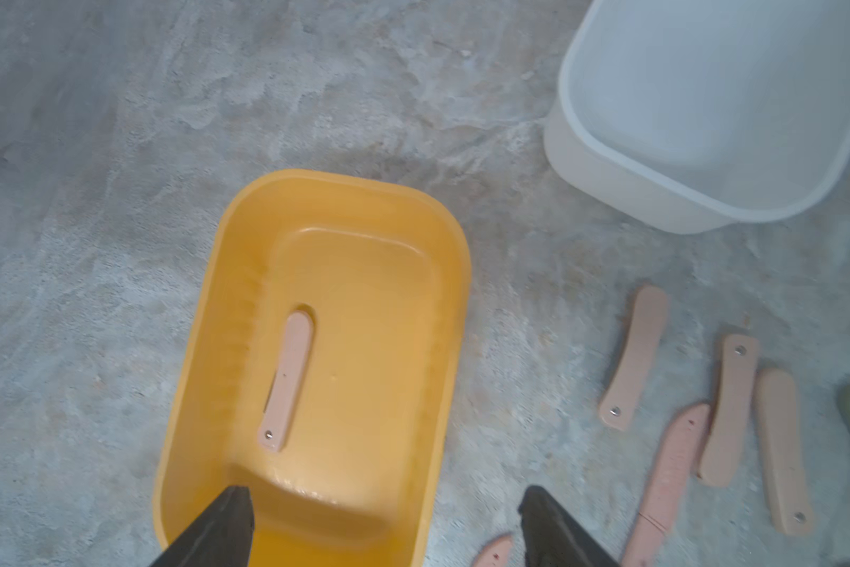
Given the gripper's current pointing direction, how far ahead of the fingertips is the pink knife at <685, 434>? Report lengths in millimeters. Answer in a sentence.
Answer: Ignoring sideways offset, the pink knife at <685, 434> is ahead of the fingertips along the gripper's pointing direction by 123 mm.
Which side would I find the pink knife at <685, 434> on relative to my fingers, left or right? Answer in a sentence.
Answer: In the photo, the pink knife at <685, 434> is found to the right of the gripper.
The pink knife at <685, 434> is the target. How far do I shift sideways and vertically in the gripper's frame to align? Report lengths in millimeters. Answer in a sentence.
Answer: The sideways and vertical offset from the gripper's axis to the pink knife at <685, 434> is 211 mm to the right and 107 mm down.
